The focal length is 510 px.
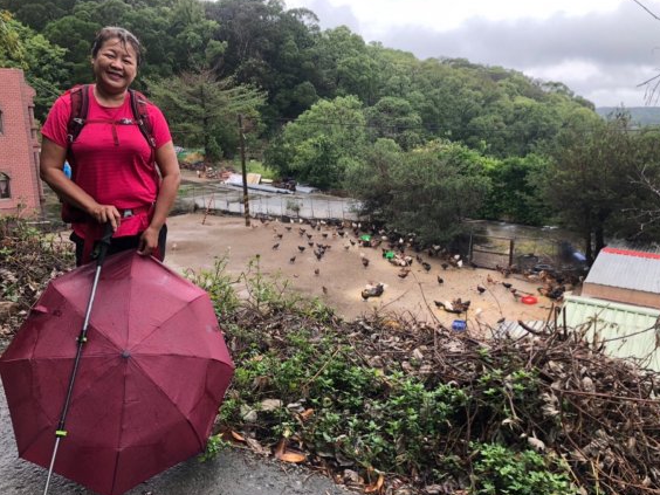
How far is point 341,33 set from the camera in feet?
193

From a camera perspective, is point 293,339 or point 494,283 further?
point 494,283

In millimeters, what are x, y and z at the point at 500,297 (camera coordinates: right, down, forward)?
(5688, 1681, 16882)

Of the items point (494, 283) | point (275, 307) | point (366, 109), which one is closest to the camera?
point (275, 307)

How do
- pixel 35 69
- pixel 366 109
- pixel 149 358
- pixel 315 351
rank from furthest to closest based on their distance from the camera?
pixel 366 109
pixel 35 69
pixel 315 351
pixel 149 358

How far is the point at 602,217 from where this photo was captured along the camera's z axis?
63.7ft

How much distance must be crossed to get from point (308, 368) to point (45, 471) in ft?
5.10

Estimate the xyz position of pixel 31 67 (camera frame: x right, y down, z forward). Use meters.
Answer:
(-21.06, -12.69, 35.74)

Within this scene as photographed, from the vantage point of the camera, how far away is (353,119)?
1473 inches

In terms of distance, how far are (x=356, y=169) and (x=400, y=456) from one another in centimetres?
2336

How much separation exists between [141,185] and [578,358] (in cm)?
262

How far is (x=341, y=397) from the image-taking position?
123 inches

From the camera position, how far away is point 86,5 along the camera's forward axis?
4292cm

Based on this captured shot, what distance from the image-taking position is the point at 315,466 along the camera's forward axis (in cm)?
256

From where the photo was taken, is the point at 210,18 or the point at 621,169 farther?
the point at 210,18

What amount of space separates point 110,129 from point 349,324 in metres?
3.32

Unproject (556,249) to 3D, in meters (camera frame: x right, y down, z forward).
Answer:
(9.51, 0.10, 21.22)

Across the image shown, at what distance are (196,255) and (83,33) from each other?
29.9 meters

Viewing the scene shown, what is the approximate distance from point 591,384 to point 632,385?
1.39ft

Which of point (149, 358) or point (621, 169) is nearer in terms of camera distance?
point (149, 358)

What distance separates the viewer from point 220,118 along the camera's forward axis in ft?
126

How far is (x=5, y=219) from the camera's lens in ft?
20.3

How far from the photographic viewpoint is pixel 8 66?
1237 inches
